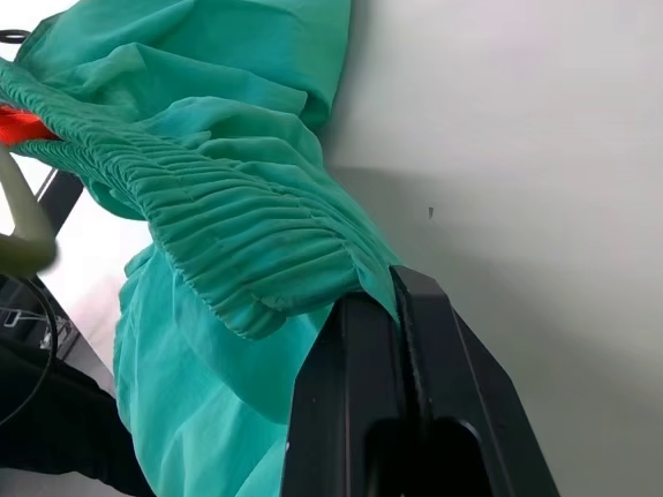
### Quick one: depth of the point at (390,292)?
About 7.7cm.

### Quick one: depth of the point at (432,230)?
About 18.1cm.

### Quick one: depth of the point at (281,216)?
About 9.1cm.

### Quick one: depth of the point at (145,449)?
About 17.9cm.

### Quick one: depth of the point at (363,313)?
About 7.0cm.

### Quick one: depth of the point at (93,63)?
About 16.6cm.

